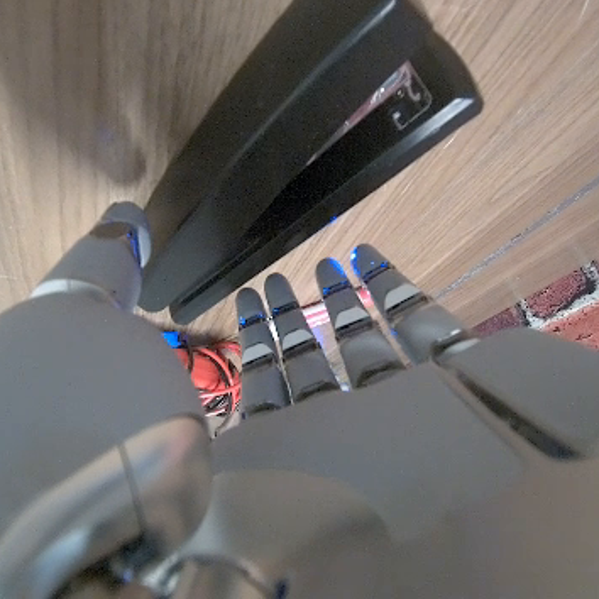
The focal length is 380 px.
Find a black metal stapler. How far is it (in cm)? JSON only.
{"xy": [300, 148], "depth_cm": 11.9}
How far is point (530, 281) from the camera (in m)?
0.51
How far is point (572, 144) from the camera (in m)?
0.23
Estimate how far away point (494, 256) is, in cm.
36.8
